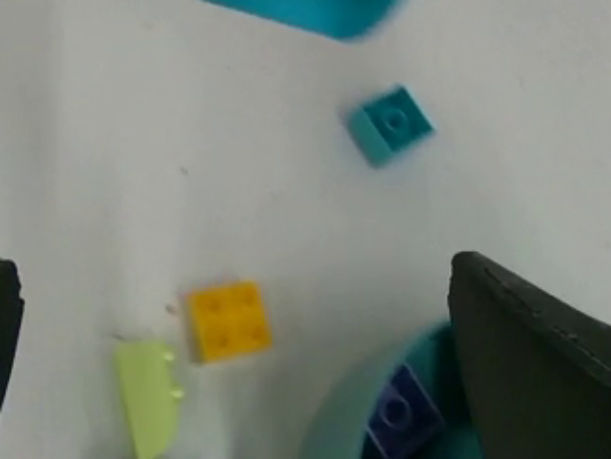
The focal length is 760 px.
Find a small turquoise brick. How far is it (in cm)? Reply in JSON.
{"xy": [389, 124], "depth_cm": 40.5}
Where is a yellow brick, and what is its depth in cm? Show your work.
Pixel: (227, 320)
Endpoints: (191, 330), (265, 311)
Apparent size = √((265 − 191)² + (330 − 311)²) = 76 px
Actual size ≈ 3.5 cm
Depth = focal length × actual size / apparent size = 760 × 3.5 / 76 = 35.0 cm
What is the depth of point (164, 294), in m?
0.354
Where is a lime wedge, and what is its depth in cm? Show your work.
Pixel: (147, 397)
Endpoints: (142, 338), (161, 454)
Apparent size = √((161 − 142)² + (454 − 338)²) = 118 px
Actual size ≈ 4.7 cm
Depth = focal length × actual size / apparent size = 760 × 4.7 / 118 = 30.3 cm
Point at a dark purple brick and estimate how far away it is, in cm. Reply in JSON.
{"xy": [404, 412], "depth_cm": 31.4}
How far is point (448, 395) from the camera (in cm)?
32.7
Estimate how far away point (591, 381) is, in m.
0.085
